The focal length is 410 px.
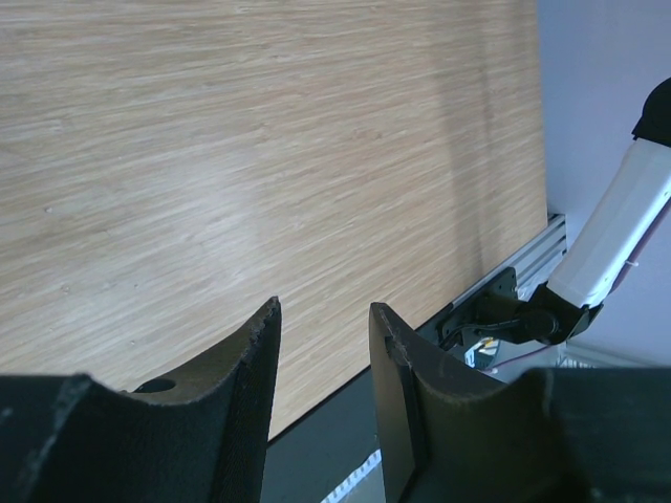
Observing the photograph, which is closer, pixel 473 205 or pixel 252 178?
pixel 252 178

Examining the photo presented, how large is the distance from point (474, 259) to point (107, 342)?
47.6 cm

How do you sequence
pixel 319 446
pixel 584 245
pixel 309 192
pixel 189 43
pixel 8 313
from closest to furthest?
pixel 8 313
pixel 189 43
pixel 309 192
pixel 319 446
pixel 584 245

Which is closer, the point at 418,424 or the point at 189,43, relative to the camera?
the point at 418,424

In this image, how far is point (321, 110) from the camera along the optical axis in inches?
15.40

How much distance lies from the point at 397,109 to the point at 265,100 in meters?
0.17

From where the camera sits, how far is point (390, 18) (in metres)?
0.43

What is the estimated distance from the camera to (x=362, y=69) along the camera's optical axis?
1.368 ft

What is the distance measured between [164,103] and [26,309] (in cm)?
16.8

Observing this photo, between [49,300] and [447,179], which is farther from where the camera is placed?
[447,179]

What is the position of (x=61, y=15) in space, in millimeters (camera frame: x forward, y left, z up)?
(255, 172, 150)

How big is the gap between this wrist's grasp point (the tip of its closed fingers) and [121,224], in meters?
0.21

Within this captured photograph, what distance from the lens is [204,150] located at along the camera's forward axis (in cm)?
32.4

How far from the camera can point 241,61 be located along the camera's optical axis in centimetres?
33.4

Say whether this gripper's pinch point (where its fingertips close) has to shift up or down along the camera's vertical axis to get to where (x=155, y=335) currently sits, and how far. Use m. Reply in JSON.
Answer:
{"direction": "down", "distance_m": 0.045}

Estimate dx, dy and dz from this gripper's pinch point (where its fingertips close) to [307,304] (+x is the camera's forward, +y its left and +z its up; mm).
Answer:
(261, 25, -32)

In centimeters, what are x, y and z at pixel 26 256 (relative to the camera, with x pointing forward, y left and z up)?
(25.9, 19.7, -0.2)

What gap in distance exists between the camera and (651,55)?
23.03 inches

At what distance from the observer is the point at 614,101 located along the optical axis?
0.64m

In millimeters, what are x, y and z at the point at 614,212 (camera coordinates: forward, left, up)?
(457, -312, 47)

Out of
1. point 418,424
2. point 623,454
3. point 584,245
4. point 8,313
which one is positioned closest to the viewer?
point 623,454

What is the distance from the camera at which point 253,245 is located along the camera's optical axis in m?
0.36

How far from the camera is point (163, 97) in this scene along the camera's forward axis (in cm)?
30.0

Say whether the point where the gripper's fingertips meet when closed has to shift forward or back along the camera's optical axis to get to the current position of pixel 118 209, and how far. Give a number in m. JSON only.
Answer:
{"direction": "forward", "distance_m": 0.141}

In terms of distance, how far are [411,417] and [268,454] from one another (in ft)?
1.23

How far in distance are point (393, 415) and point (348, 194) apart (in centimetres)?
35.1

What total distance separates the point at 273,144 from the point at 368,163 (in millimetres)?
118
